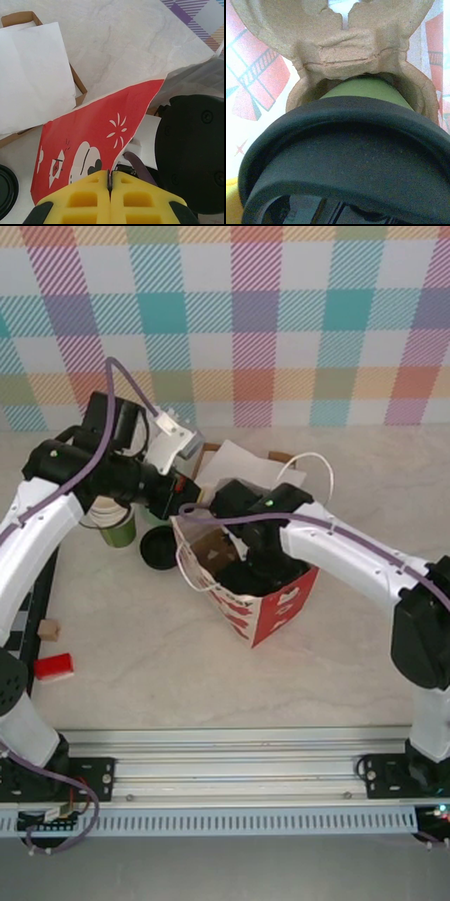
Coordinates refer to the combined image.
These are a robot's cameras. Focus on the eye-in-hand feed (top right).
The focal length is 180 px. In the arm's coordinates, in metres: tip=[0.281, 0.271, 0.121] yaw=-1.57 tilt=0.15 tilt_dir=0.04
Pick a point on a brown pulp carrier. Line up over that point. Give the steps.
Brown pulp carrier: at (345, 47)
Spot straight below the gripper: (355, 114)
Error right in the picture ≈ -0.006 m
Error up in the picture ≈ 0.066 m
Picture right, in the arm's axes = (cos(yaw), sin(yaw)) = (cos(-1.57), sin(-1.57)) = (0.001, -1.000)
Picture up, in the arm's axes = (-sin(yaw), cos(yaw)) = (1.000, 0.001)
Move = error right × picture right + error up × picture up = -0.006 × (0.001, -1.000) + 0.066 × (1.000, 0.001) = (0.066, 0.006) m
Goal = tip + move = (0.281, 0.271) + (0.066, 0.006) = (0.347, 0.277) m
Length of the move = √(0.066² + 0.006²) = 0.066 m
Lined up already (within 0.02 m)? 0.066 ≥ 0.02, so no
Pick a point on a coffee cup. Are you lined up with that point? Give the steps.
Coffee cup: at (359, 140)
Spot straight below the gripper: (355, 114)
Error right in the picture ≈ 0.002 m
Error up in the picture ≈ 0.034 m (as if seen from straight overhead; perspective puts the point's pixel below the landing spot)
Picture right, in the arm's axes = (cos(yaw), sin(yaw)) = (cos(-1.57), sin(-1.57)) = (0.001, -1.000)
Picture up, in the arm's axes = (-sin(yaw), cos(yaw)) = (1.000, 0.001)
Move = error right × picture right + error up × picture up = 0.002 × (0.001, -1.000) + 0.034 × (1.000, 0.001) = (0.034, -0.002) m
Goal = tip + move = (0.281, 0.271) + (0.034, -0.002) = (0.315, 0.269) m
Length of the move = √(0.034² + (-0.002)²) = 0.034 m
Lined up (within 0.02 m)? 0.034 ≥ 0.02, so no
